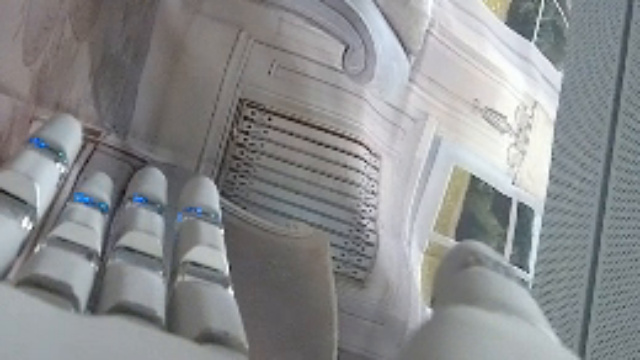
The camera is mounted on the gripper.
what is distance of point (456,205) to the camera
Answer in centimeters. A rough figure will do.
Estimated at 73 centimeters.
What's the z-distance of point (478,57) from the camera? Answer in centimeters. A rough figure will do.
Somewhere near 73 centimeters.
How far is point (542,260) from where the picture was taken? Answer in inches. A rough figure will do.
63 inches, roughly.
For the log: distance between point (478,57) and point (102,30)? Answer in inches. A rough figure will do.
18 inches or so.
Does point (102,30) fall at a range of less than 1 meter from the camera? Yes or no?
Yes
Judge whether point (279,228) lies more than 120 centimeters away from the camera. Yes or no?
No
